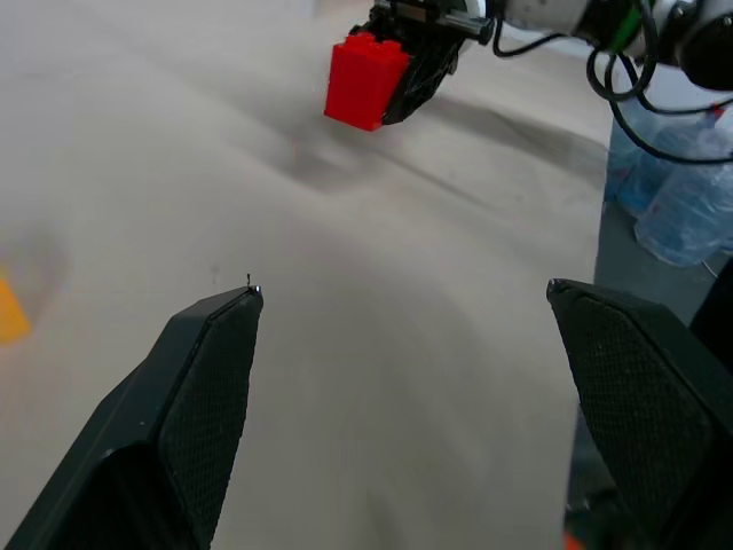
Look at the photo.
Operator: Would you mind estimating how wide the red cube is?
A) 0.08m
B) 0.04m
C) 0.37m
D) 0.17m
Robot: B
Operator: Could you estimate how far the red cube is from the camera?
A) 0.24m
B) 0.15m
Robot: A
